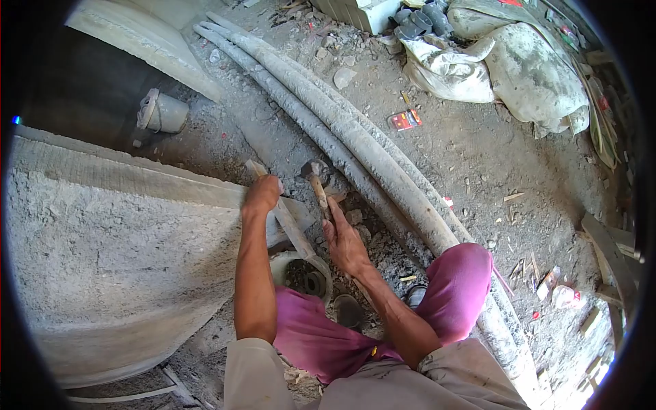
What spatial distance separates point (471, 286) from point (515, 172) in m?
0.643

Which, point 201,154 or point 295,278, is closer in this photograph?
point 295,278

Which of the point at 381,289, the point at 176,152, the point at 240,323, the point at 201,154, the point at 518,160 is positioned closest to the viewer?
the point at 240,323

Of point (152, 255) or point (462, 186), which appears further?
point (462, 186)

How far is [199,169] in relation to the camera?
3.676 feet

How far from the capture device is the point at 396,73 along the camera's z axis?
0.775m

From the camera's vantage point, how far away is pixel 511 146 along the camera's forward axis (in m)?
0.572

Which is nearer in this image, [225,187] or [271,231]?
[225,187]

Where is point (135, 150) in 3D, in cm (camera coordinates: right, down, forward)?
(-254.7, -77.5, 180.8)

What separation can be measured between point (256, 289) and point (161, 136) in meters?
2.040

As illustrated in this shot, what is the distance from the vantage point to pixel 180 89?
59.95 inches

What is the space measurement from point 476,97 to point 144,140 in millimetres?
3022

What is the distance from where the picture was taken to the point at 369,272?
0.346m

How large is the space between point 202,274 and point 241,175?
637 mm

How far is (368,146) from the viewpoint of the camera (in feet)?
1.900

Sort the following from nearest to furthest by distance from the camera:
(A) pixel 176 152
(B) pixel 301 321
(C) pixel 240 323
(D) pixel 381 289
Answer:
(C) pixel 240 323, (D) pixel 381 289, (B) pixel 301 321, (A) pixel 176 152

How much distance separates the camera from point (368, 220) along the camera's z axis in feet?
2.412

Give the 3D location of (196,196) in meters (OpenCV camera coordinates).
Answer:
(-0.218, -0.022, 0.301)

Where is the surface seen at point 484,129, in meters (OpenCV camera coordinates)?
(0.629, -0.320, 0.628)

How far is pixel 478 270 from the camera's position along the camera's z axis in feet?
0.891

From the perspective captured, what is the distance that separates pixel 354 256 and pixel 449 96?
729 millimetres

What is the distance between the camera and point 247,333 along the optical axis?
0.272 metres

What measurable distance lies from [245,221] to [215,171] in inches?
36.88
